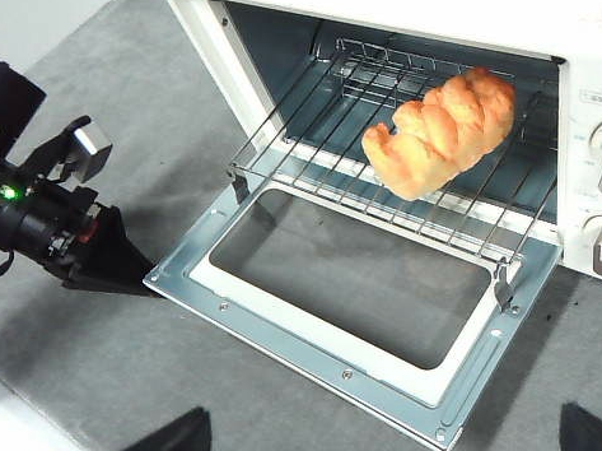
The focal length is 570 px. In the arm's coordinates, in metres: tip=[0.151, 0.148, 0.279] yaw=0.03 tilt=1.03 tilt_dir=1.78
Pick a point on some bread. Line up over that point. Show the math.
Bread: pixel (448, 129)
Spot straight below the gripper: below the picture
Offset right in the picture ≈ 0.003 m
Offset up in the picture ≈ 0.266 m
Picture right, in the arm's axes = (cos(yaw), sin(yaw)) = (cos(0.03), sin(0.03)) = (1.000, 0.030)
Picture up, in the arm's axes = (-sin(yaw), cos(yaw)) = (-0.030, 1.000)
Move = offset right · picture right + offset up · picture up = 0.003 · (1.000, 0.030) + 0.266 · (-0.030, 1.000) = (-0.005, 0.266) m
New position = tip + move = (0.151, 0.148) + (-0.005, 0.266) = (0.146, 0.414) m
Distance to move = √((-0.005)² + 0.266²) = 0.266 m
Lined up before the move (within 0.02 m)? 0.266 ≥ 0.02, so no
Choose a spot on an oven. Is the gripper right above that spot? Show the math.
Oven: pixel (392, 300)
Spot straight below the gripper: below the picture
Offset right in the picture ≈ -0.068 m
Offset up in the picture ≈ 0.215 m
Picture right, in the arm's axes = (cos(yaw), sin(yaw)) = (cos(0.03), sin(0.03)) = (1.000, 0.030)
Picture up, in the arm's axes = (-sin(yaw), cos(yaw)) = (-0.030, 1.000)
Move = offset right · picture right + offset up · picture up = -0.068 · (1.000, 0.030) + 0.215 · (-0.030, 1.000) = (-0.074, 0.213) m
New position = tip + move = (0.151, 0.148) + (-0.074, 0.213) = (0.077, 0.361) m
Distance to move = √((-0.074)² + 0.213²) = 0.225 m
Lined up (within 0.02 m)? 0.225 ≥ 0.02, so no
